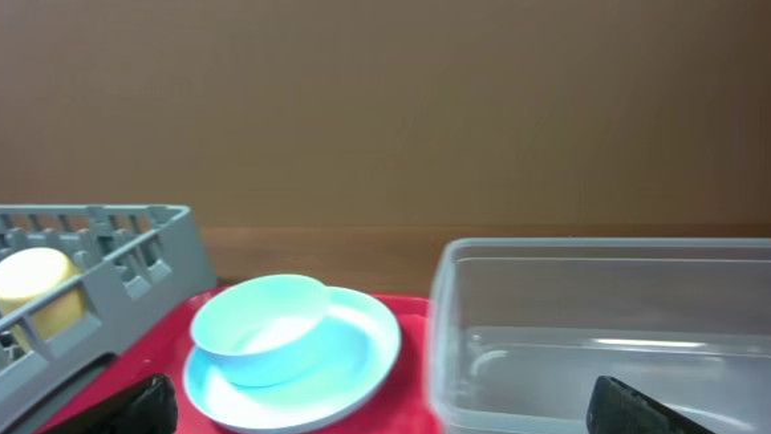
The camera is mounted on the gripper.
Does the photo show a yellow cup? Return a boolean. True
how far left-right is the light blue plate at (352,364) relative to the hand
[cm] Left: 2.7 cm.
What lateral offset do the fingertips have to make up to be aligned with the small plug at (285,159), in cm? Not in frame.
